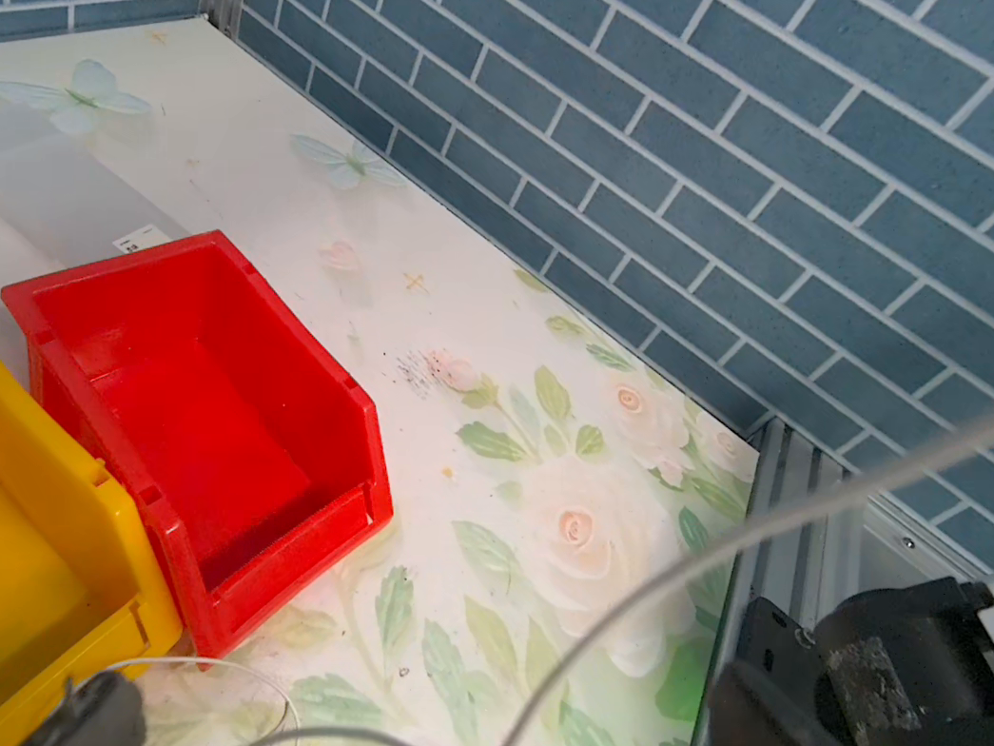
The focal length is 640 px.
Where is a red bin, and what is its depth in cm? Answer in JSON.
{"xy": [178, 366], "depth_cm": 38.8}
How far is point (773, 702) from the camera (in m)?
0.083
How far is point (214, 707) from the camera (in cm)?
28.3
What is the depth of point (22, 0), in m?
0.562
